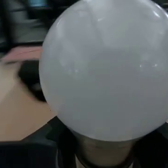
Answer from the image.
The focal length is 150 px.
What's the fingertip-to-target distance if the target is the globe near 114,74, in mm? Use a full sentence.
From the end effector fingertips to the globe near 114,74 it is 55mm.

